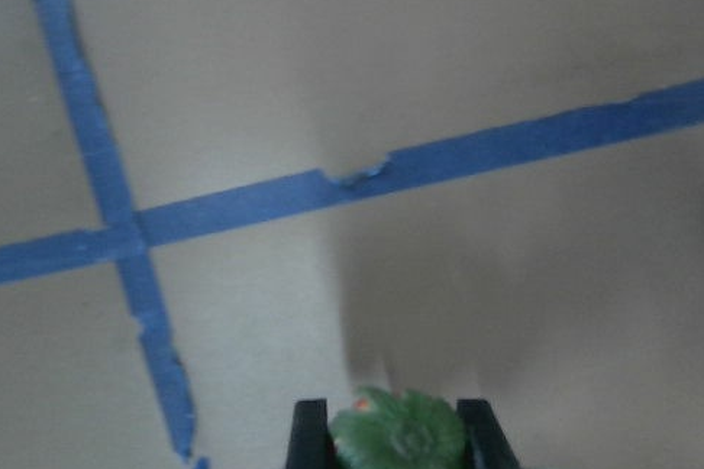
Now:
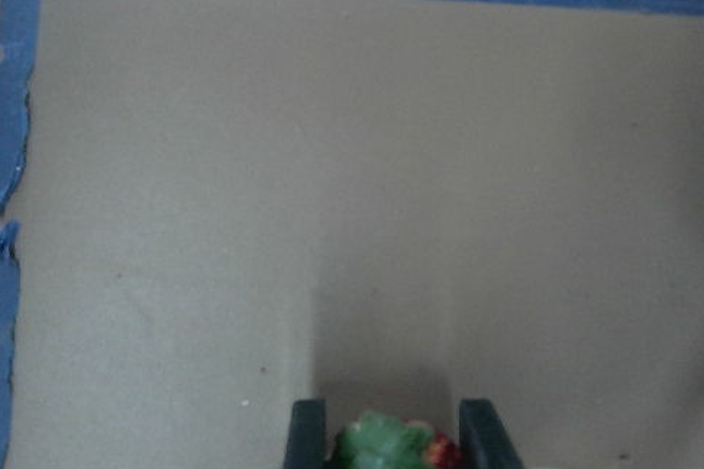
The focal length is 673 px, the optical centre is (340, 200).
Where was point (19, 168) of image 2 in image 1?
[191, 415]
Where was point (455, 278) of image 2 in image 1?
[601, 407]
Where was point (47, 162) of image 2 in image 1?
[211, 404]
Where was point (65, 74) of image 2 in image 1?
[200, 327]
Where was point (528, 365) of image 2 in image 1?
[688, 462]
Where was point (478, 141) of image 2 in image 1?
[590, 283]
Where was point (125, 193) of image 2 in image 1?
[286, 411]
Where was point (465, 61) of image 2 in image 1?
[558, 215]
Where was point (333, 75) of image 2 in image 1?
[437, 262]
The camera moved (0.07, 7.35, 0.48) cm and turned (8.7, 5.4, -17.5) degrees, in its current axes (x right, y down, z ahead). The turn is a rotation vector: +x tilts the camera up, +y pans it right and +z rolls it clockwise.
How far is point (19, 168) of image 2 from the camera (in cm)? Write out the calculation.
Same point in image 1: (191, 415)
Lens distortion: small
Corrected for the turn = (191, 415) rotated by (-8.7, -5.4, 17.5) degrees = (33, 470)
Parallax in y = 470 - 168 = 302 px
Pixels from centre = 470 - 200 = 270 px
Depth = (focal length * move down - pixels from centre * move ahead) / parallax = (673 * 7.35 - 270 * 0.48) / 302 = (4946.55 - 129.6) / 302 = 4816.95 / 302 = 16.0 cm
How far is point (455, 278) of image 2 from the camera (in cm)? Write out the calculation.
Same point in image 1: (601, 407)
Lens distortion: small
Corrected for the turn = (601, 407) rotated by (-8.7, -5.4, 17.5) degrees = (454, 580)
Parallax in y = 580 - 278 = 302 px
Pixels from centre = 580 - 200 = 380 px
Depth = (focal length * move down - pixels from centre * move ahead) / parallax = (673 * 7.35 - 380 * 0.48) / 302 = (4946.55 - 182.4) / 302 = 4764.15 / 302 = 15.8 cm
